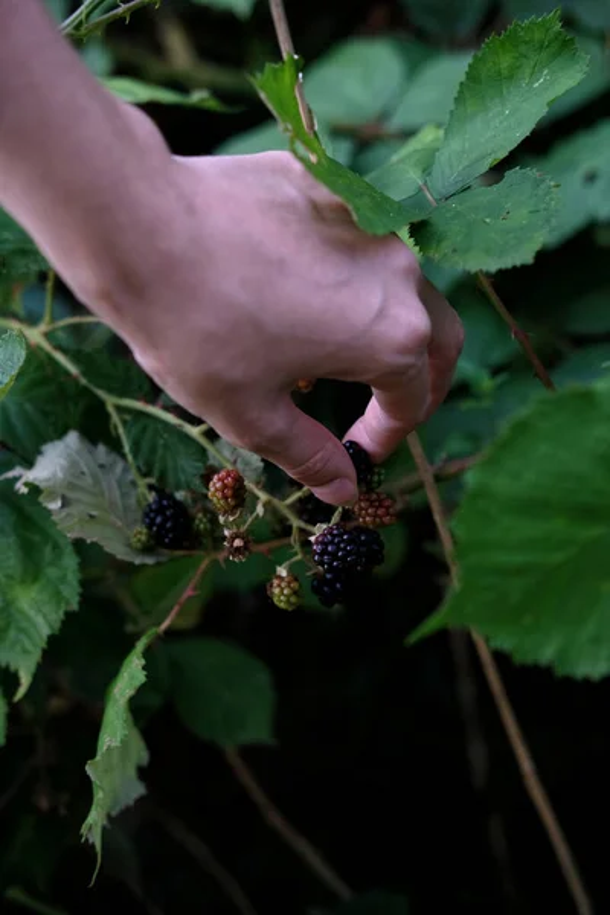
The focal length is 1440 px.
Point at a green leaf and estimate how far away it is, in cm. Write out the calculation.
Location: (116, 749)
Edges: (95, 874), (147, 633)
Span in the image = √((147 − 95)² + (874 − 633)²) = 247 px
Actual span ≈ 8.5 cm
Depth = focal length × actual span ÷ span in the image = 1440 × 8.5 ÷ 247 = 49.6 cm
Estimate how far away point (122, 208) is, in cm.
37.5
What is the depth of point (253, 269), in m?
0.390
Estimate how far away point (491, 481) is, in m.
0.369
